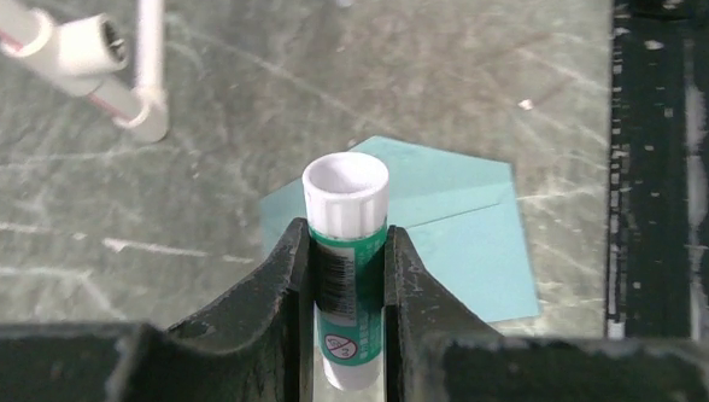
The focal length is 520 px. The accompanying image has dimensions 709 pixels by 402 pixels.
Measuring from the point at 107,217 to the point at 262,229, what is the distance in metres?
0.146

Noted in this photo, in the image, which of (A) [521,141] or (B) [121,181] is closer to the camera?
(A) [521,141]

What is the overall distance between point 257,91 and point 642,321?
0.387 metres

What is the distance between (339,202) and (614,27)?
0.458 m

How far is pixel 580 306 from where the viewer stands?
41.0cm

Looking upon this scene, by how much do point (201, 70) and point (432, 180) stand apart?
0.829 ft

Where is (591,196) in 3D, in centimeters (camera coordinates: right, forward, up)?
(20.0, 43.0, 0.4)

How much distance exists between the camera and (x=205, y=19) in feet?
1.729

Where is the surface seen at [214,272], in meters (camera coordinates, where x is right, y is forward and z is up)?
(-0.120, 0.458, -0.061)

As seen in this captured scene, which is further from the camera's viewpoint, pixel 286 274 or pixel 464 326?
pixel 286 274

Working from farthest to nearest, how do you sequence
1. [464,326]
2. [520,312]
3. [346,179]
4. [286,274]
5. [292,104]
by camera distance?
[292,104] > [520,312] > [346,179] > [286,274] > [464,326]

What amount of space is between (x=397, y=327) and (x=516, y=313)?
0.365 m

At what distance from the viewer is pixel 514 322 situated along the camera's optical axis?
1.359 ft

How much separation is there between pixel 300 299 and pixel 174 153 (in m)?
0.436

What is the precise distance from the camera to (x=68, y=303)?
46.8cm

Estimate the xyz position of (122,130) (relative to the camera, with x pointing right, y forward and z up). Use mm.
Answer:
(-223, 506, 68)

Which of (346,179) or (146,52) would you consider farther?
(146,52)

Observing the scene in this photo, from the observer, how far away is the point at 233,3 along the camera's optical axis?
52.9 centimetres

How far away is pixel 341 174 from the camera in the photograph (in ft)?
0.410

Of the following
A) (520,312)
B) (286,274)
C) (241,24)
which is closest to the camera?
(286,274)

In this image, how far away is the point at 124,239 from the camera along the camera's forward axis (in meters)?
0.476

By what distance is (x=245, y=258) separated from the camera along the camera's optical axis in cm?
45.7

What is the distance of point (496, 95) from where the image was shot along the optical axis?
0.464m
